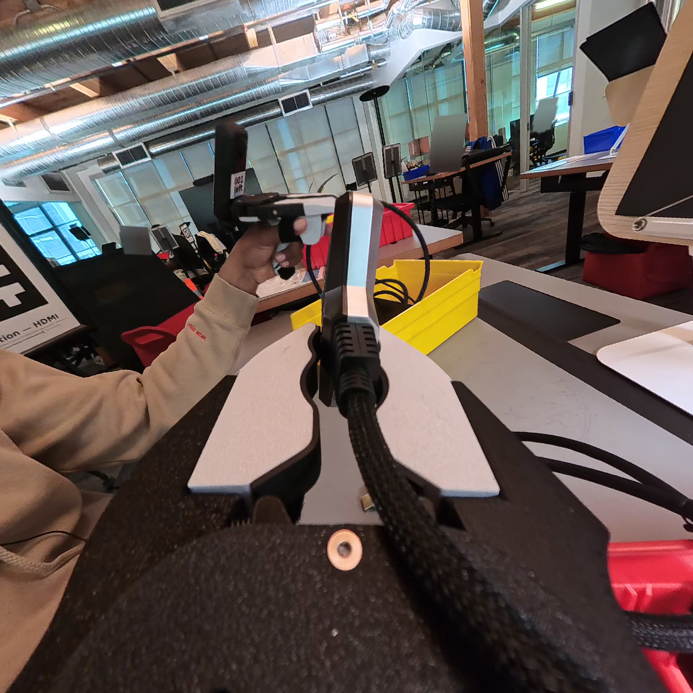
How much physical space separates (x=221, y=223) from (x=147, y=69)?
19.592 ft

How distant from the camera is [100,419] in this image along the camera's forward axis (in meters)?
0.41

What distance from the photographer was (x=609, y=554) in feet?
0.42

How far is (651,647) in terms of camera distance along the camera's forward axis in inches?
3.35

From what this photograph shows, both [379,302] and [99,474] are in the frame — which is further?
[99,474]

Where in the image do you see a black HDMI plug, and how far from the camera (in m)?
(354,360), 0.091 m

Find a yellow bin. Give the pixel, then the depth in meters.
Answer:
(442, 292), 0.447 meters

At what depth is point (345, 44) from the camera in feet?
14.52

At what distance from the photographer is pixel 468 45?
3.46m

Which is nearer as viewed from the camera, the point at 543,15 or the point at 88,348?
the point at 88,348

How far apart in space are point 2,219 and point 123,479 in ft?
1.86

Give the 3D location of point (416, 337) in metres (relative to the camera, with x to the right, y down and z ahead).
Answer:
(0.107, -0.014, 0.445)

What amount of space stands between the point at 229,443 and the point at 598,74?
5838 mm

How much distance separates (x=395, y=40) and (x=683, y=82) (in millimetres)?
6528

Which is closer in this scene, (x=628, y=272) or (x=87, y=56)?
(x=628, y=272)

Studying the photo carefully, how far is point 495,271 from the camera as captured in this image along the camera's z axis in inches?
27.50

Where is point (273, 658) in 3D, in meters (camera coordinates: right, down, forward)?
(-0.010, 0.041, 0.038)

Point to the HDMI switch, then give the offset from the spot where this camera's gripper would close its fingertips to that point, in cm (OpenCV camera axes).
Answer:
[356, 255], offset (0.5, -2.5, -3.9)

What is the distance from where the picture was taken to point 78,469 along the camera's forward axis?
397 millimetres

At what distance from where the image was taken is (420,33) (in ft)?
14.23
